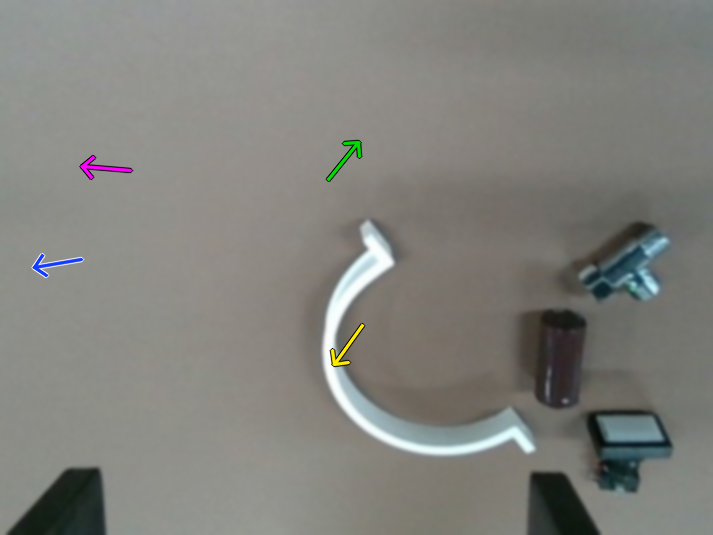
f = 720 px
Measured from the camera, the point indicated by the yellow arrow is 19 in away.
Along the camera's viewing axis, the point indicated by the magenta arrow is 18 in out.
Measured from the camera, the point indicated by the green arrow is 18 in away.
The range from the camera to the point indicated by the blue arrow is 19 in.
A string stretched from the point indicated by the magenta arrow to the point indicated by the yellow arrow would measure 8 in.
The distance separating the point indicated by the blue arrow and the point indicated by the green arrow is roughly 9 in.
